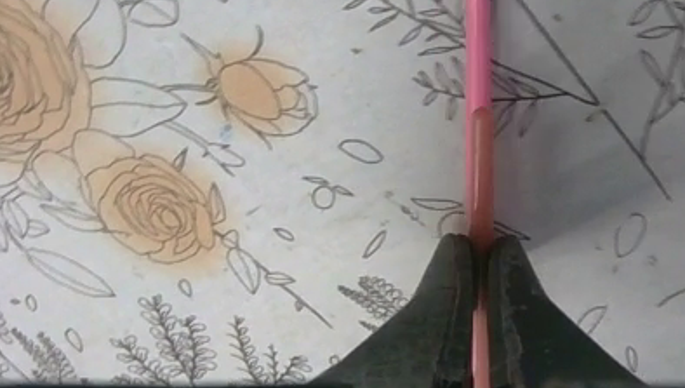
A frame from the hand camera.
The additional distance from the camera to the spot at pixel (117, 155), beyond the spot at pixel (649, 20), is 4.5 centimeters.
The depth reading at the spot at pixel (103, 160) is 16.5 centimeters.
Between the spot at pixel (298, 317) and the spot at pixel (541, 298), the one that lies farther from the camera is the spot at pixel (298, 317).
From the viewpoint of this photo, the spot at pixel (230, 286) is 17.5 centimeters away.
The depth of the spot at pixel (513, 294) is 10.4 centimeters.
